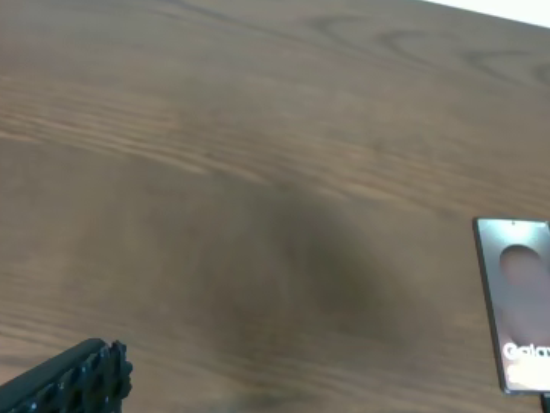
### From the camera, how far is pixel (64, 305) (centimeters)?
About 40.6 centimeters from the camera.

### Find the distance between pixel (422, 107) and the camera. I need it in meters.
The camera is 0.539 meters from pixel (422, 107).

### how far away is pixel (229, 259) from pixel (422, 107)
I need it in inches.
Estimated: 11.0 inches.

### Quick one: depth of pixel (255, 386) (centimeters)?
37.6 centimeters, roughly.

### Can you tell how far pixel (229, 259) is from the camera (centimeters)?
Roughly 43.1 centimeters from the viewpoint.

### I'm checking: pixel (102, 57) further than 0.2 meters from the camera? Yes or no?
yes

